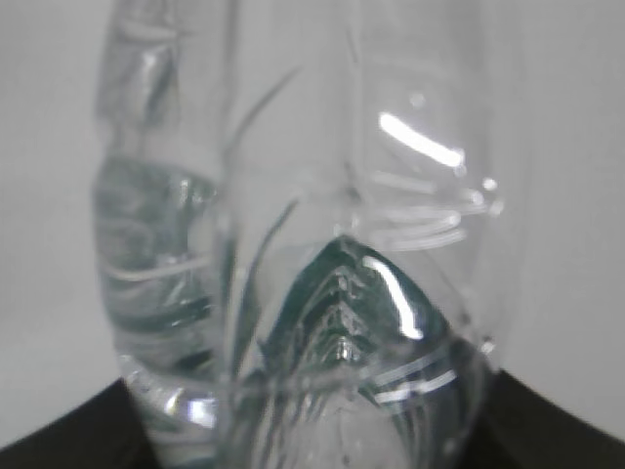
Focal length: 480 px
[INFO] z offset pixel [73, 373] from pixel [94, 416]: 21.1 cm
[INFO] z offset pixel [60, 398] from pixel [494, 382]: 19.1 cm
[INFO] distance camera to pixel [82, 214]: 27.0 cm
